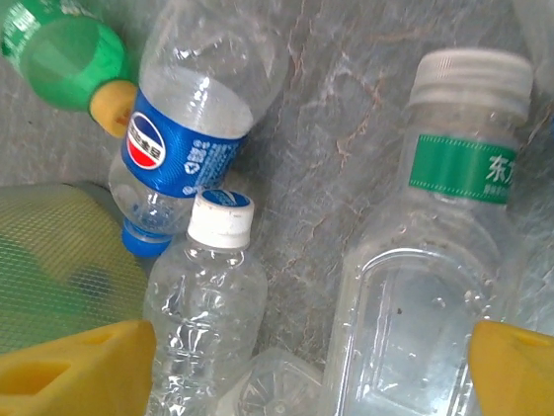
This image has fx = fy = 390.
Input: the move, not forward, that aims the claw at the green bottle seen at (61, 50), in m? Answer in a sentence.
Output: It needs 0.145 m to the left and 0.050 m up.
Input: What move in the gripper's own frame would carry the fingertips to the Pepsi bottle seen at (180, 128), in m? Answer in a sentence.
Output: The Pepsi bottle seen at (180, 128) is 0.059 m to the left, 0.024 m up and 0.098 m forward.
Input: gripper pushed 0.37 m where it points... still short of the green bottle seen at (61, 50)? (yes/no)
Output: no
